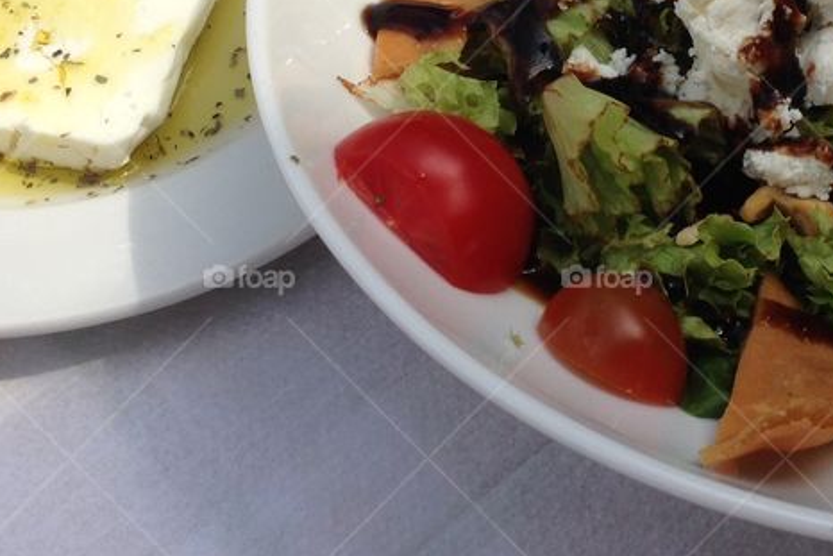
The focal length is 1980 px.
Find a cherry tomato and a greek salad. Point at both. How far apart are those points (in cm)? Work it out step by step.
Cherry tomato: at (444, 193), depth: about 36.0 cm
Greek salad: at (816, 40), depth: about 38.0 cm
Offset across the image: about 7.6 cm
Depth offset = 38.0 - 36.0 = 2.0 cm
Distance = sqrt(offset across the image^2 + depth offset^2) = sqrt(7.6^2 + 2.0^2) = 7.9 cm
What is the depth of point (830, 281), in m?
0.361
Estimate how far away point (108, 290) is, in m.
0.393
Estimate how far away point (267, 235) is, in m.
0.402
